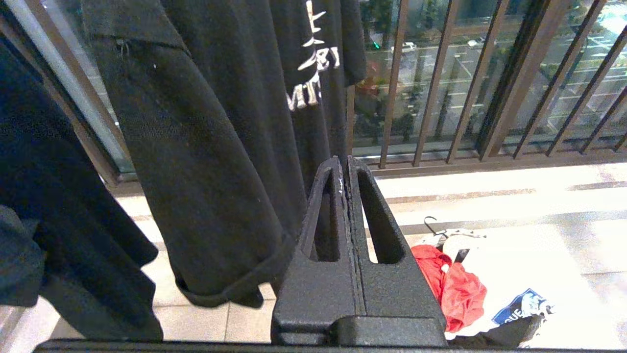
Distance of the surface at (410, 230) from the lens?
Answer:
1.339 m or so.
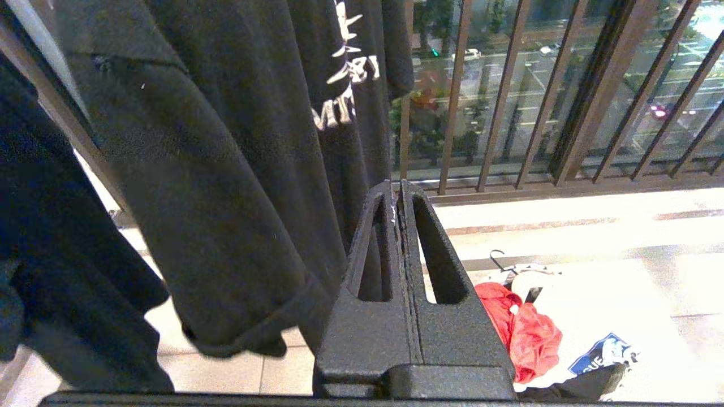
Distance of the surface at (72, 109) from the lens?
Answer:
1.008 m or so.
